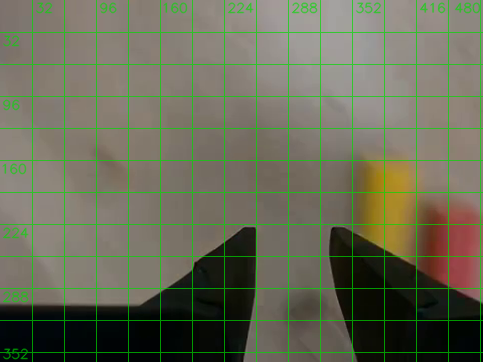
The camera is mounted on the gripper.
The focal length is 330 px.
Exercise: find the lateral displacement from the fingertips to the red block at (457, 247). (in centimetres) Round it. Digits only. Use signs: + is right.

10

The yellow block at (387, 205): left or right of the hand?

right

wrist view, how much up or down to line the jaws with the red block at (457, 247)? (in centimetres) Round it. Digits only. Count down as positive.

4

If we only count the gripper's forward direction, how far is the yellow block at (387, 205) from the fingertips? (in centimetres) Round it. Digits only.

6

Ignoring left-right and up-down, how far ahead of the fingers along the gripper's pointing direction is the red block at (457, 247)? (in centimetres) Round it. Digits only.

6

